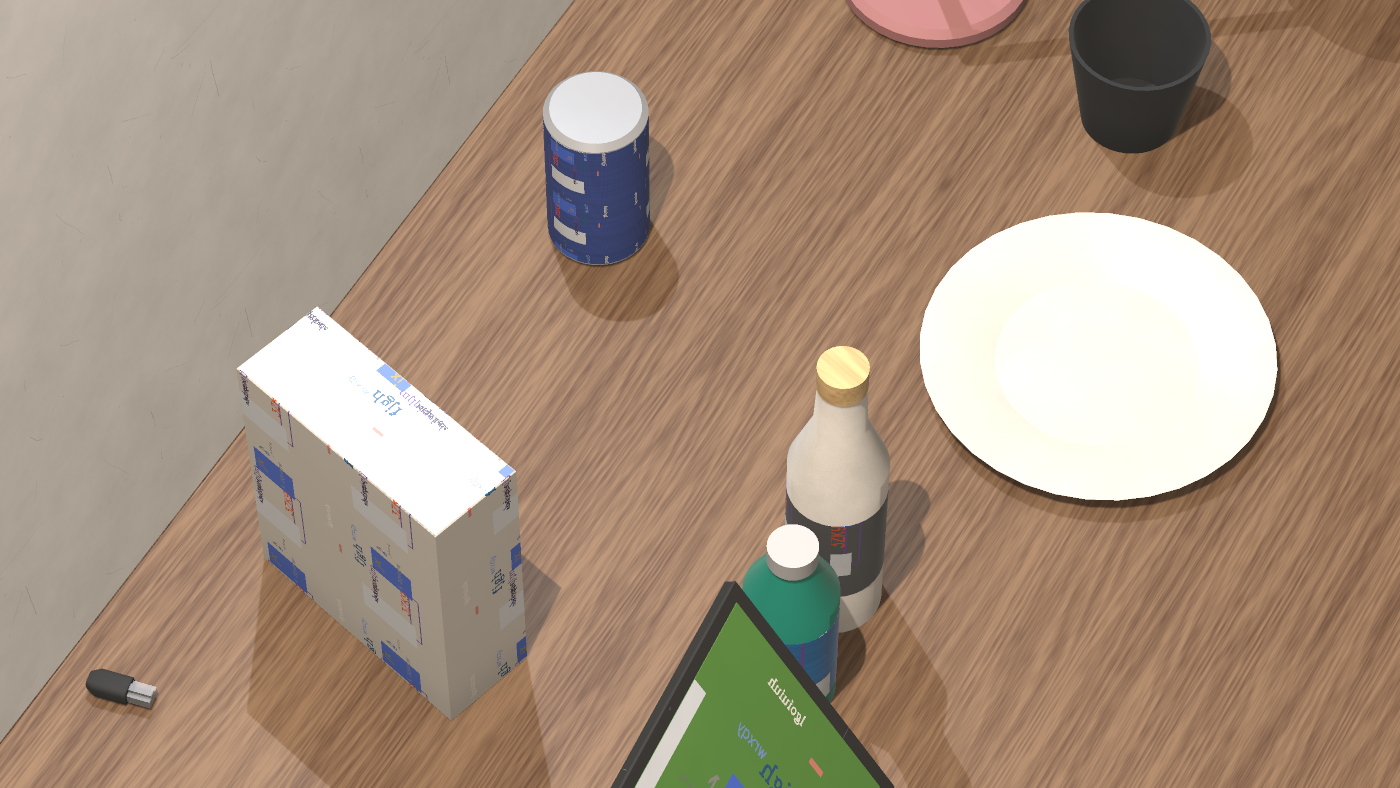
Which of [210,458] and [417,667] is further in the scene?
[210,458]

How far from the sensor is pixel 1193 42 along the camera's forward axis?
2.76 meters

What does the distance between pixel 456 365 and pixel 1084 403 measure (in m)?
0.40

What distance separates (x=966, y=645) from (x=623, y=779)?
1.057 feet

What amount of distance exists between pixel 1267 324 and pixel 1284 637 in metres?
0.23

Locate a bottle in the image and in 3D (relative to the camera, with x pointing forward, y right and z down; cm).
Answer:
[843, 483], at (244.8, 8.3, 5.1)

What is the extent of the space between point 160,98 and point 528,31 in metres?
0.67

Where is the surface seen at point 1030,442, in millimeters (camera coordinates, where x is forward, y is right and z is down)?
(2639, 205, 30)

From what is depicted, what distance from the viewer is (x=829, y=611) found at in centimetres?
245.2

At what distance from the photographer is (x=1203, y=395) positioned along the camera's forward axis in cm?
266.4

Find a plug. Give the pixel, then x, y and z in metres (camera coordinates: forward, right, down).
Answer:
(120,688), at (2.529, -0.344, 0.175)

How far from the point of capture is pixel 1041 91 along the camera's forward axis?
281.7 centimetres

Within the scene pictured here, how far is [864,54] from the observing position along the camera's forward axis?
283.5 cm

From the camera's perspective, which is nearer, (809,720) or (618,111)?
(809,720)

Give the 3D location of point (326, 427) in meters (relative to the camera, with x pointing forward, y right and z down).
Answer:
(2.414, -0.212, 0.019)

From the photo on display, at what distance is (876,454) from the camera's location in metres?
2.45

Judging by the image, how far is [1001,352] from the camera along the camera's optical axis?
2.69m

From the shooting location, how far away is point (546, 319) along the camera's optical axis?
270.6 cm

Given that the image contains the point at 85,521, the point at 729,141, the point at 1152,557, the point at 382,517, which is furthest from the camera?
the point at 85,521
